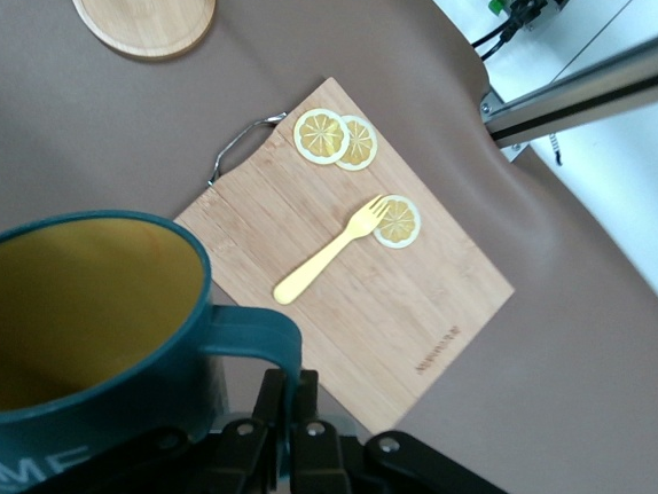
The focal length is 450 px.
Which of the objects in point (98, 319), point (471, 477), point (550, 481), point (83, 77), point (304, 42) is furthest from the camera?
point (550, 481)

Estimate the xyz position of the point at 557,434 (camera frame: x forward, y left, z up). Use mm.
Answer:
(573, -293, -241)

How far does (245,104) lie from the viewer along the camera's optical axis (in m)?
0.467

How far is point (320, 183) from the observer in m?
0.473

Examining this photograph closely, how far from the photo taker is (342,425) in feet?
0.467

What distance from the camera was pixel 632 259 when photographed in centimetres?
60.8

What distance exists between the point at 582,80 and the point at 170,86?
39.0cm

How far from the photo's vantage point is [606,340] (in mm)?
590

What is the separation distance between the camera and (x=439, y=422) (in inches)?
21.08

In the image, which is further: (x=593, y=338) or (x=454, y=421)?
(x=593, y=338)

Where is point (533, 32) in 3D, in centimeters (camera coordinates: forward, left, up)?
(56.2, -25.9, 27.1)

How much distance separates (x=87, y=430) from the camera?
0.101m

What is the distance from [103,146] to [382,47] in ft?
1.038

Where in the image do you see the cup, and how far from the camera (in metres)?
(76,330), 0.163 metres

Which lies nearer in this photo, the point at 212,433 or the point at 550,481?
the point at 212,433

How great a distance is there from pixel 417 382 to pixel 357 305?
117 millimetres

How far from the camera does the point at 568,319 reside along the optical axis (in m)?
0.574

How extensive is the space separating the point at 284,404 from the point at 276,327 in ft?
0.084
